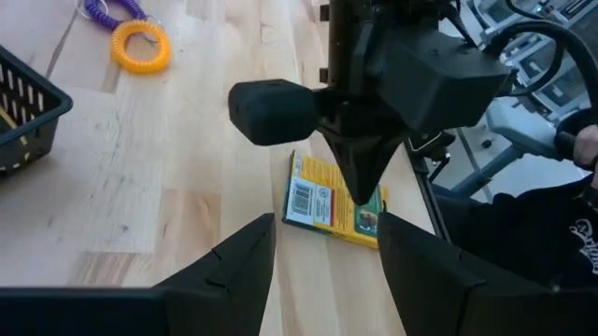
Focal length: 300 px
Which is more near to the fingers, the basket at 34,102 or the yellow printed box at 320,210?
yellow printed box
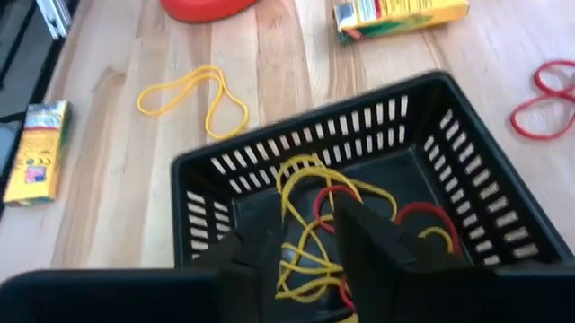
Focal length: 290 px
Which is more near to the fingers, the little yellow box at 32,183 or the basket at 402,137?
basket
